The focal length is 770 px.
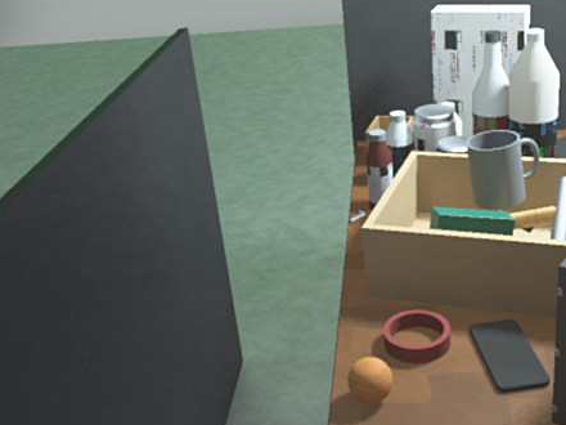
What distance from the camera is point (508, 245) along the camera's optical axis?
1059 millimetres

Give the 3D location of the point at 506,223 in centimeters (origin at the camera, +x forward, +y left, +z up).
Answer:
(114.9, -33.9, -1.7)

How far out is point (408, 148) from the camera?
150.6 cm

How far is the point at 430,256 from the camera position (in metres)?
1.12

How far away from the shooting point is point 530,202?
4.340ft

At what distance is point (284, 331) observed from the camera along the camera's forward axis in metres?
2.23

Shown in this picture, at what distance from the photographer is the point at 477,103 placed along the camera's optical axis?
1417 mm

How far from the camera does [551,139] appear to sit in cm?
136.4

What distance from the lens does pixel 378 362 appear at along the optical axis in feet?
3.14

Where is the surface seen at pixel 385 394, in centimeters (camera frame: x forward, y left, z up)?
(95.0, -12.6, -22.4)

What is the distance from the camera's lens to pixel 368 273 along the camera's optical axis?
1.17 metres

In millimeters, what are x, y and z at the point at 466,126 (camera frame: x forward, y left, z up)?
(1622, -392, 183)
